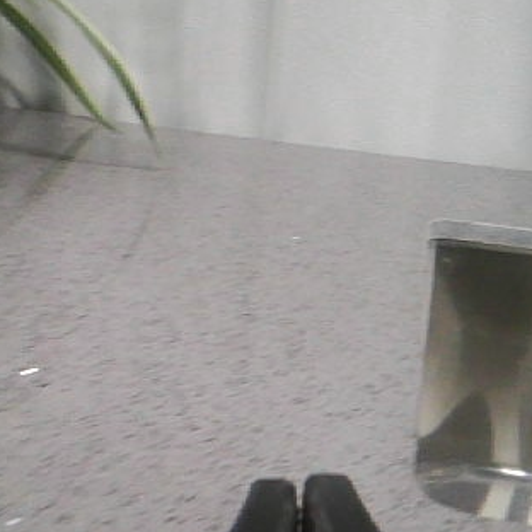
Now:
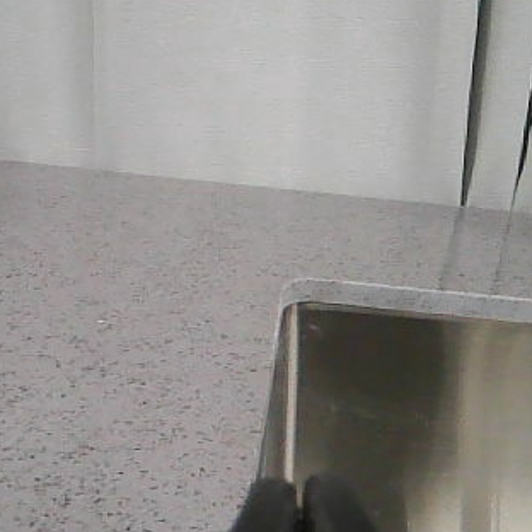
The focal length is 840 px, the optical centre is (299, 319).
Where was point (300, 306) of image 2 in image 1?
[438, 241]
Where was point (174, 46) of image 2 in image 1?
[336, 39]
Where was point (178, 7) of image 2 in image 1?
[342, 7]
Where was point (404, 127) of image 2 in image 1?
[523, 108]
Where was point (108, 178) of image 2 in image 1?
[275, 145]
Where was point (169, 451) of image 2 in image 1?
[362, 309]
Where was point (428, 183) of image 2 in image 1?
out of view
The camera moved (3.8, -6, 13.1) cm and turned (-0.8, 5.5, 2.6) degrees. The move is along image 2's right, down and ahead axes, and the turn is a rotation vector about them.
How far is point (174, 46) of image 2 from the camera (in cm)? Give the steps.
Same point in image 1: (336, 39)
Lens distortion: small
Without the rotation = (336, 39) rotated by (0.8, -5.5, -2.6) degrees = (242, 26)
Disparity in x = 242 - 174 = 68 px
Pixels from centre = 242 - 299 = -57 px
Depth = (focal length * move right - pixels from centre * move ahead) / disparity = (840 * 3.8 - (-57) * 13.1) / 68 = (3192 - (-746.7)) / 68 = 3938.7 / 68 = 57.9 cm
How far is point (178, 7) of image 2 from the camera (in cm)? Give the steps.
Same point in image 1: (342, 7)
Lens distortion: small
Without the rotation = (342, 7) rotated by (0.8, -5.5, -2.6) degrees = (247, -6)
Disparity in x = 247 - 178 = 69 px
Pixels from centre = 247 - 299 = -52 px
Depth = (focal length * move right - pixels from centre * move ahead) / disparity = (840 * 3.8 - (-52) * 13.1) / 69 = (3192 - (-681.2)) / 69 = 3873.2 / 69 = 56.1 cm
